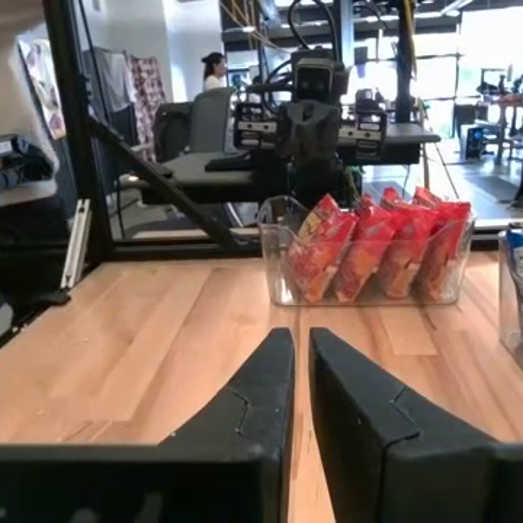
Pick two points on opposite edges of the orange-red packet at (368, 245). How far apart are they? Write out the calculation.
Actual size: about 12.1 cm
Opposite edges: (350, 301), (381, 206)
Size in pixels = sqrt((381 - 350)^2 + (301 - 206)^2) = 100 px
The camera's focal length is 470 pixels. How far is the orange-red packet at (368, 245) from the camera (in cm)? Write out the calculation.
Distance = focal length * actual size / size in pixels = 470 * 12.1 / 100 = 56.9 cm
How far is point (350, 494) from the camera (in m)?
0.078
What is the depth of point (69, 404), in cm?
41.9
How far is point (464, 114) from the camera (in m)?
4.598
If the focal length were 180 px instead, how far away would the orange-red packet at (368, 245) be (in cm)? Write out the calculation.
Distance = focal length * actual size / size in pixels = 180 * 12.1 / 100 = 21.8 cm
